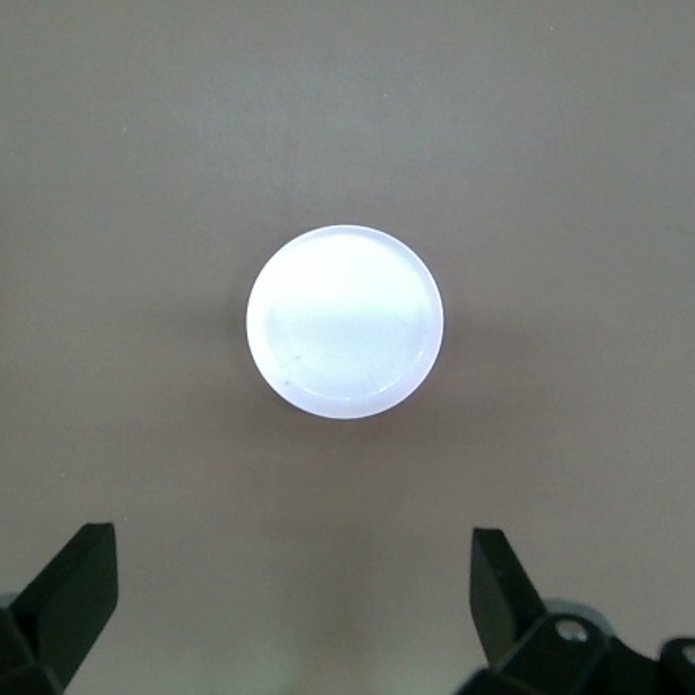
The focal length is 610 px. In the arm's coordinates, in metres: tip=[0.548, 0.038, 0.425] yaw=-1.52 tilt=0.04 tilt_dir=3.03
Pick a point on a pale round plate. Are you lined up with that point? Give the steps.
Pale round plate: at (343, 302)
Where the gripper would land: (325, 316)
Offset right in the image ≈ 0.017 m
Offset up in the image ≈ 0.013 m
Image right, in the arm's axes = (cos(yaw), sin(yaw)) = (cos(-1.52), sin(-1.52)) = (0.051, -0.999)
Image up, in the arm's axes = (-sin(yaw), cos(yaw)) = (0.999, 0.051)
Move = offset right × image right + offset up × image up = 0.017 × (0.051, -0.999) + 0.013 × (0.999, 0.051) = (0.014, -0.016) m
Goal = tip + move = (0.548, 0.038) + (0.014, -0.016) = (0.562, 0.022) m
Length of the move = √(0.014² + (-0.016)²) = 0.021 m
Lined up (within 0.02 m)? 0.021 ≥ 0.02, so no
